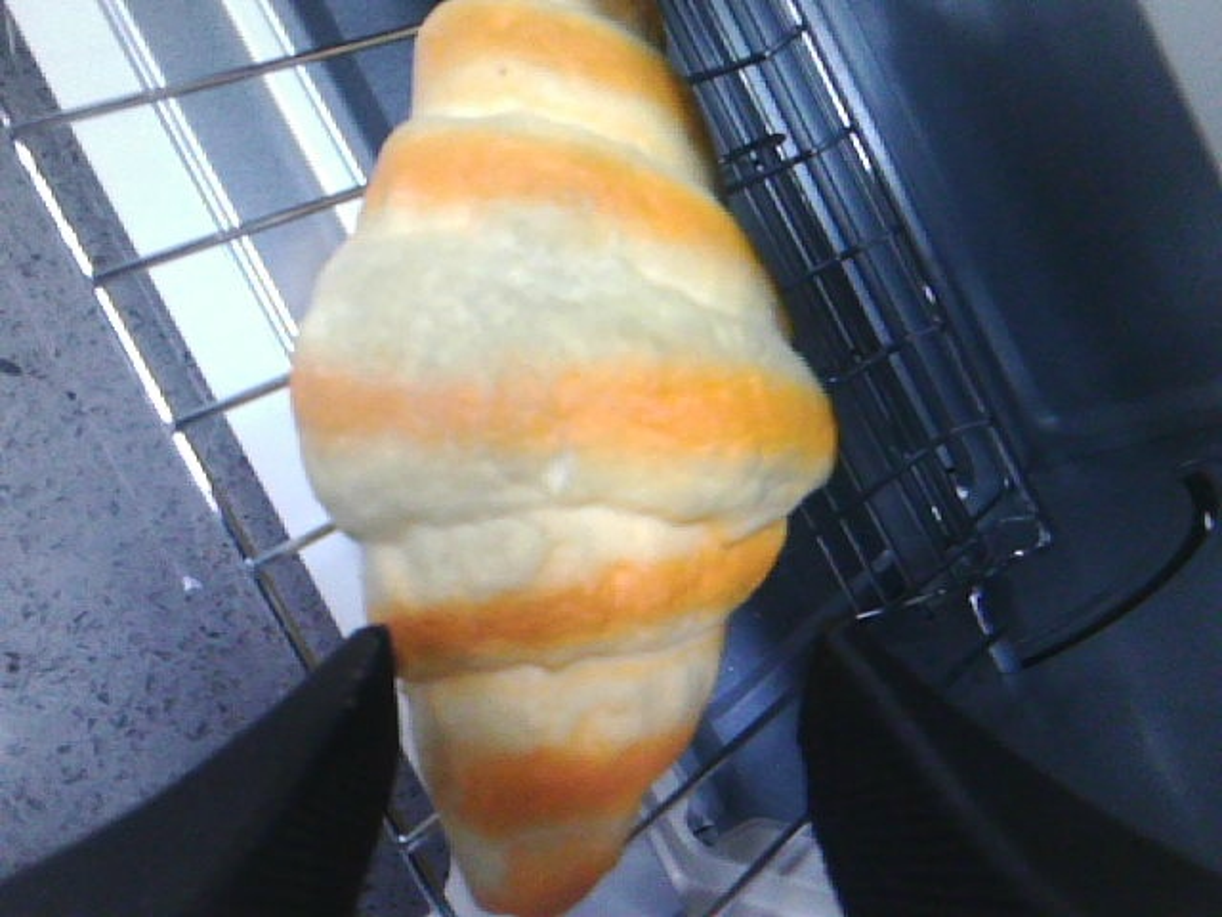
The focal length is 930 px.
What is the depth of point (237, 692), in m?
0.205
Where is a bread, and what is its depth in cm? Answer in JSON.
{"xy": [566, 428], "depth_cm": 11.3}
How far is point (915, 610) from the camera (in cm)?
26.1
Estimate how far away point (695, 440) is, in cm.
11.8
